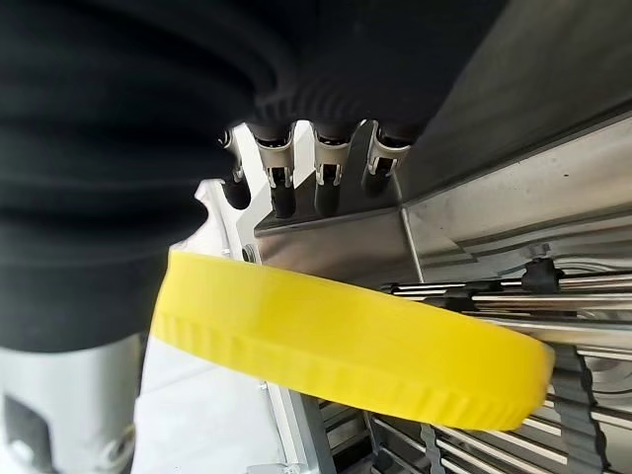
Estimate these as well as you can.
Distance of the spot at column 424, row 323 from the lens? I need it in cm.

The spot at column 424, row 323 sits about 11.2 cm away.

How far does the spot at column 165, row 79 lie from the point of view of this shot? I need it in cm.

About 4.5 cm from the camera.

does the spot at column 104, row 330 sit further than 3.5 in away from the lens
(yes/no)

No.

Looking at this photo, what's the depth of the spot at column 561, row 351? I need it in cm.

I'd estimate 16.4 cm.

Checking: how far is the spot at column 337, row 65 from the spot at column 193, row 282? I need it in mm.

About 102 mm.

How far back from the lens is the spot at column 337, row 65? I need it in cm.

I'd say 6.4 cm.

